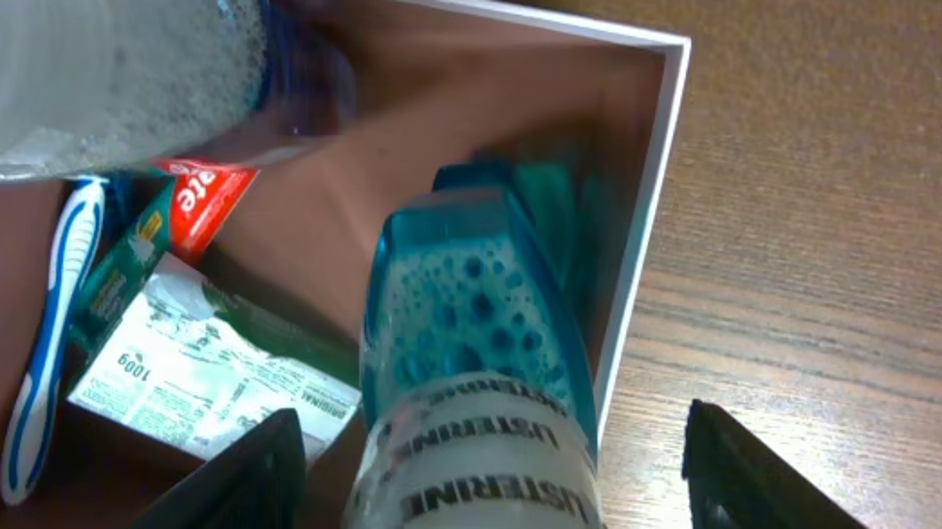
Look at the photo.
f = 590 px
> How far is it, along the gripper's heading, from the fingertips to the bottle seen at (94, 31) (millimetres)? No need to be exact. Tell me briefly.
The bottle seen at (94, 31): 19 mm.
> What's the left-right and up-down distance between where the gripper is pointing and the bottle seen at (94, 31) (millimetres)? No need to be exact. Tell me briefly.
Just 56 mm to the left and 62 mm up.
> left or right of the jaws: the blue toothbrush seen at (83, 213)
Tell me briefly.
My answer: left.
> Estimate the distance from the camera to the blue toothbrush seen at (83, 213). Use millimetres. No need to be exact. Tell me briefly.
Roughly 204 mm from the viewpoint.
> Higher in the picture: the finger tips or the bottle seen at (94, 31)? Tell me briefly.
The bottle seen at (94, 31) is higher in the picture.
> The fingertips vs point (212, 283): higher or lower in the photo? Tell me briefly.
In the photo, the fingertips appear lower than point (212, 283).
